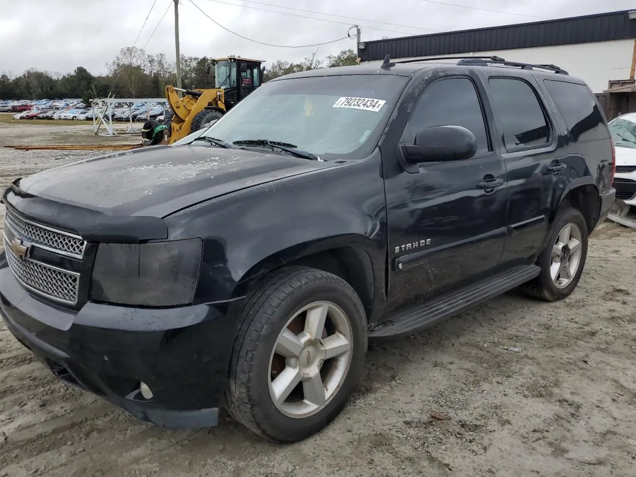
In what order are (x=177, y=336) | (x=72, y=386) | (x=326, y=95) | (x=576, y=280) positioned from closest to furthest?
(x=177, y=336), (x=72, y=386), (x=326, y=95), (x=576, y=280)

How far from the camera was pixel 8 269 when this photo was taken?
2.82 metres

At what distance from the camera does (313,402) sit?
265cm

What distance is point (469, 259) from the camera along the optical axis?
346cm

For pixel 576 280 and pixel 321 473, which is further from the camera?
pixel 576 280

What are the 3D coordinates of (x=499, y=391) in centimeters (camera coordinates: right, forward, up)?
(106, 316, -89)

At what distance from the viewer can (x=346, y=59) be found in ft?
168

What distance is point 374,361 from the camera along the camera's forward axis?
350cm

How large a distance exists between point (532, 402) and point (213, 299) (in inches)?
77.1

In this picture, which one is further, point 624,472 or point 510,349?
point 510,349

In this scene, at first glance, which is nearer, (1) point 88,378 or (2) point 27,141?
(1) point 88,378

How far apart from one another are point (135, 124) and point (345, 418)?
35.9m

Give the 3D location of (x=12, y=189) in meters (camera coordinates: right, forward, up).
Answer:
(-1.64, 2.89, 0.27)

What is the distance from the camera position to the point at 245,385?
2316 millimetres

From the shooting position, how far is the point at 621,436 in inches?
109

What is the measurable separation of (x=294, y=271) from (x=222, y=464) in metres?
0.94

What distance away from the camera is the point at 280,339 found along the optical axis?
242 cm

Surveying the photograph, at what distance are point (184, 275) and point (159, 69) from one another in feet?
229

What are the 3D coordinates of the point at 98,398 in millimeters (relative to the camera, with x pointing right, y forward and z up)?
(-1201, 2969, -880)

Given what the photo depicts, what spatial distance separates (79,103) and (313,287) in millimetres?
71585

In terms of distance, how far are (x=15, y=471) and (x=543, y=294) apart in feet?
12.8

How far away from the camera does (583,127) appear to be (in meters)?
4.54

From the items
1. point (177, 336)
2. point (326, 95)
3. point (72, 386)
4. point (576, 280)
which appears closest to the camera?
point (177, 336)
